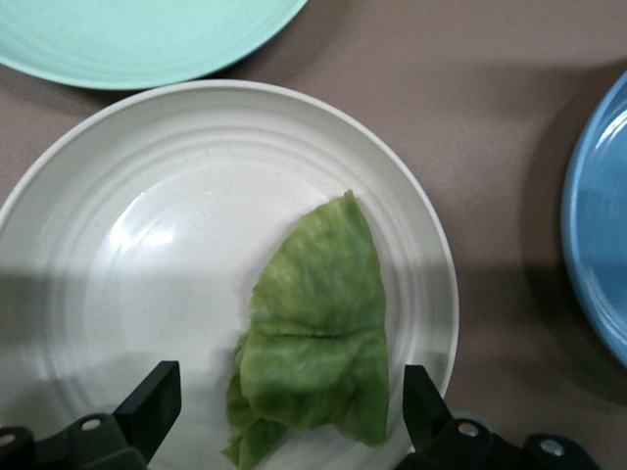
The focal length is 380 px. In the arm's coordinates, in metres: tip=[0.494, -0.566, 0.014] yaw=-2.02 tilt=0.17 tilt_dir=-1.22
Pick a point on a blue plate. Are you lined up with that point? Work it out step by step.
Blue plate: at (595, 191)
Going straight down, the gripper lands at: (292, 382)
Error right in the image ≈ 0.154 m
Error up in the image ≈ 0.084 m
Image right, in the arm's axes = (cos(yaw), sin(yaw)) = (cos(-2.02), sin(-2.02)) = (-0.434, -0.901)
Image up, in the arm's axes = (-sin(yaw), cos(yaw)) = (0.901, -0.434)
Move = error right · image right + error up · image up = 0.154 · (-0.434, -0.901) + 0.084 · (0.901, -0.434) = (0.009, -0.175) m
Goal = tip + move = (0.494, -0.566) + (0.009, -0.175) = (0.503, -0.741) m
Length of the move = √(0.009² + (-0.175)²) = 0.175 m
Lined up (within 0.02 m)? 0.175 ≥ 0.02, so no
